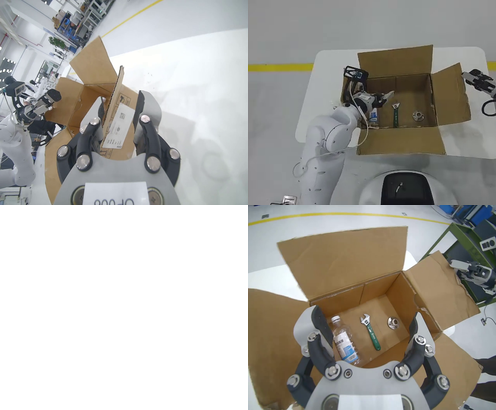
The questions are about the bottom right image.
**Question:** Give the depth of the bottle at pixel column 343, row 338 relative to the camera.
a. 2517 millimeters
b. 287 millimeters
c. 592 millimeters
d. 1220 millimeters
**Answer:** b.

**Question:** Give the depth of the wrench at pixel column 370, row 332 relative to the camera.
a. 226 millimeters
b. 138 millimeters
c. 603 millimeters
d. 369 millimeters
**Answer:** d.

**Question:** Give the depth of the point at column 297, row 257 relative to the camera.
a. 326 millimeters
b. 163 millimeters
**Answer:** b.

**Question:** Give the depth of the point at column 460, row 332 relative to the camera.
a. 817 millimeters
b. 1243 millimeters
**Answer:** b.

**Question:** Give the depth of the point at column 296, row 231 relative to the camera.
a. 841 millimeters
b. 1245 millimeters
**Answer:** b.

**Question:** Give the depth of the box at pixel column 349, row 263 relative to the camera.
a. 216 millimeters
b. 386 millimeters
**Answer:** a.

